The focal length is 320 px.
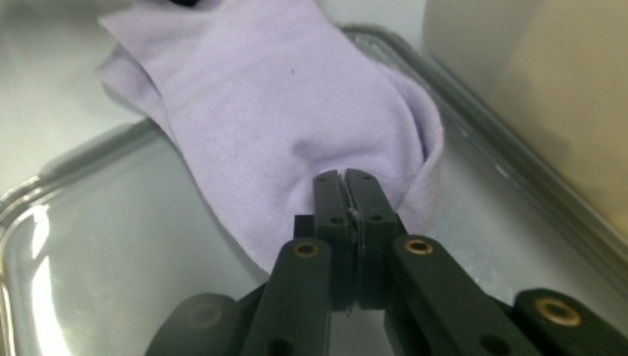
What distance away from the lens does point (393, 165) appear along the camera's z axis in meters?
0.105

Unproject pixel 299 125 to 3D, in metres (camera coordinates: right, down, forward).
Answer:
(-0.005, -0.018, 0.112)

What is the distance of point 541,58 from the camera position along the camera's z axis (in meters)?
0.097

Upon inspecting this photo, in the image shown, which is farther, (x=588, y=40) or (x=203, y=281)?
(x=203, y=281)

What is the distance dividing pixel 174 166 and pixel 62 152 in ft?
0.183

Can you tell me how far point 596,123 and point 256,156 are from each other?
0.102m

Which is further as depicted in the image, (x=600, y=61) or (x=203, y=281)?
(x=203, y=281)

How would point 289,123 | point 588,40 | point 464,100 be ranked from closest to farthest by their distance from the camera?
point 588,40 < point 289,123 < point 464,100

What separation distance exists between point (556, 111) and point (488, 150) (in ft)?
0.089

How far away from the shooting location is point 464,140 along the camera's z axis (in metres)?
0.129

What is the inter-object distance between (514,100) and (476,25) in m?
0.030

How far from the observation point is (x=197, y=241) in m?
0.121

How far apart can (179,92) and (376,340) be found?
11.7 cm

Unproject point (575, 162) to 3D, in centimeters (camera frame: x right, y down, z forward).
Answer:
(8.7, -0.5, 10.6)

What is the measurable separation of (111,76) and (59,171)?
4.7 cm

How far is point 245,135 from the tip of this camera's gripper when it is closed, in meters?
0.039

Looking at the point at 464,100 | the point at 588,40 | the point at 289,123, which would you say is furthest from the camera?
the point at 464,100

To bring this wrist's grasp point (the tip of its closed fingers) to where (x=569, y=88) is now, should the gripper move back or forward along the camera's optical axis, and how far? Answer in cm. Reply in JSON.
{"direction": "back", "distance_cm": 1.8}

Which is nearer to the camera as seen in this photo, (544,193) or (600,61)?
(600,61)

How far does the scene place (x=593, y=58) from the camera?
0.084 m

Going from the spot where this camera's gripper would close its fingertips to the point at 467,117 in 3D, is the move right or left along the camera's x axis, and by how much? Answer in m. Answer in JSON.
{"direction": "right", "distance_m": 0.054}

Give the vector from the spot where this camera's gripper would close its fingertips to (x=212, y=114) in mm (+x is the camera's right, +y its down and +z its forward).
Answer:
(-46, -30, 6)

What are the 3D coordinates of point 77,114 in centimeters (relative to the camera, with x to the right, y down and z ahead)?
(-11.3, -3.0, 15.3)

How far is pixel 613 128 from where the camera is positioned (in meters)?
0.089

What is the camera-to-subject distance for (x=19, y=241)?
0.127 metres

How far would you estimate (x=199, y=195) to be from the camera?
13.0 cm

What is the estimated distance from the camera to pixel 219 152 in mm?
110
